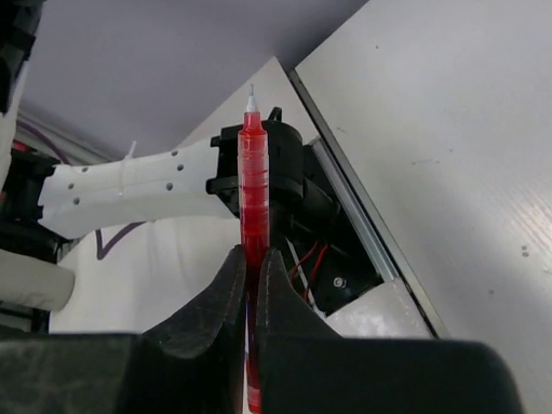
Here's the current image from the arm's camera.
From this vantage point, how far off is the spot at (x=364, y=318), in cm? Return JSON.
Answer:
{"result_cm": 38.3}
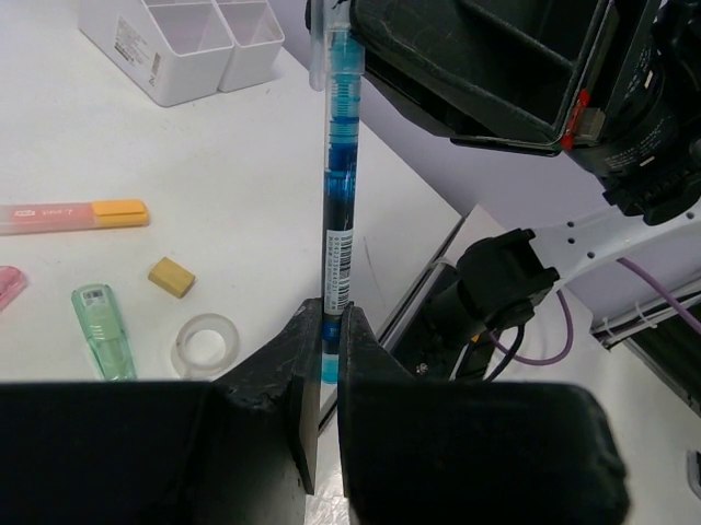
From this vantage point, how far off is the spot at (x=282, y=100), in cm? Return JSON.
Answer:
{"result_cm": 61.5}
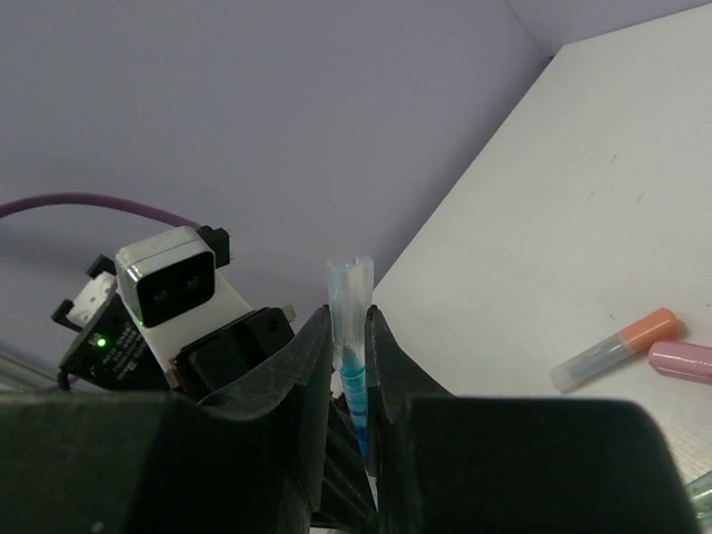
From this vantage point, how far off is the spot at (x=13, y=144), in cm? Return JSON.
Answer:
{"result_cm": 59.9}
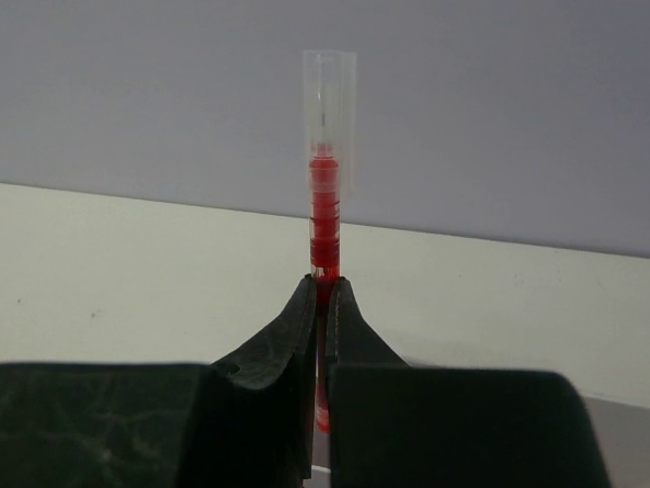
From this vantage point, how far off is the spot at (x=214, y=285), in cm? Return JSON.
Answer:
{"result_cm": 40.2}
